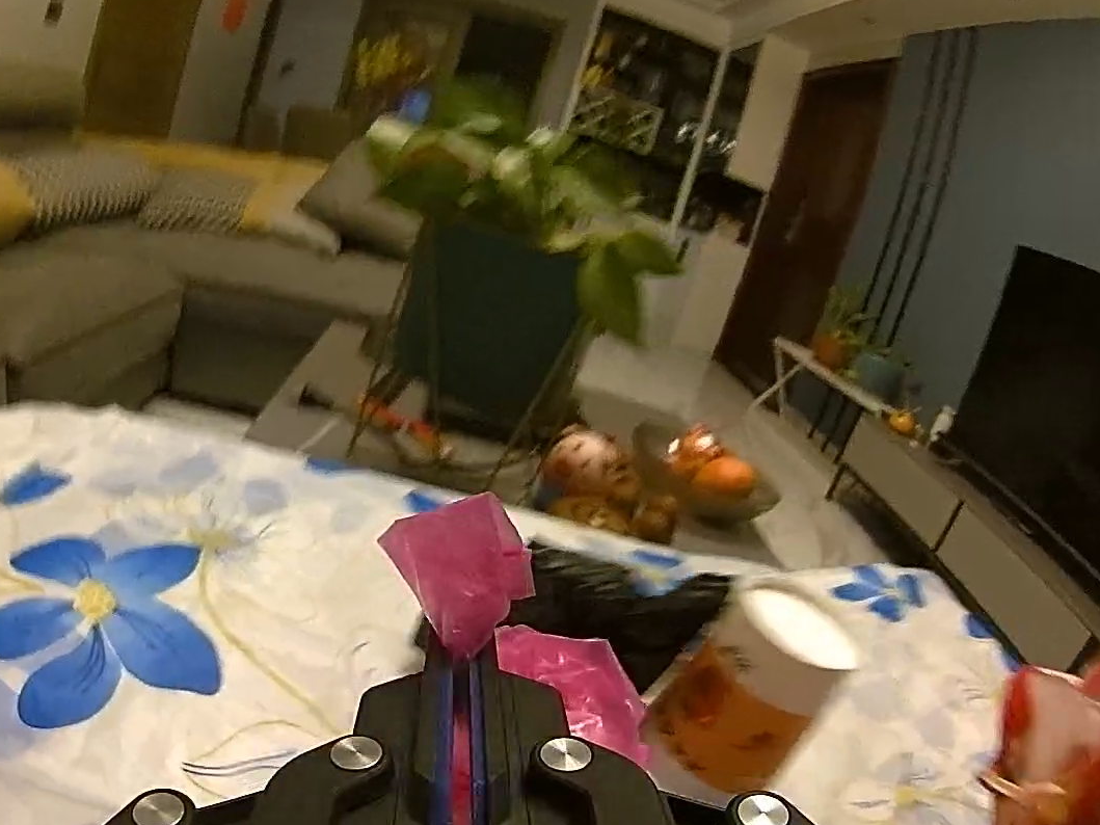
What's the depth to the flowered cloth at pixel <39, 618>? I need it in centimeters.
18.2 centimeters
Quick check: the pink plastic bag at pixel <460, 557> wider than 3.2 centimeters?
No
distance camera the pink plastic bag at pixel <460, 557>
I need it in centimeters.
10.5 centimeters
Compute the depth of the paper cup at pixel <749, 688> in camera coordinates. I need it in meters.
0.192 meters
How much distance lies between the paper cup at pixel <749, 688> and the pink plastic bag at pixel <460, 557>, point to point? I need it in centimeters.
14.4 centimeters
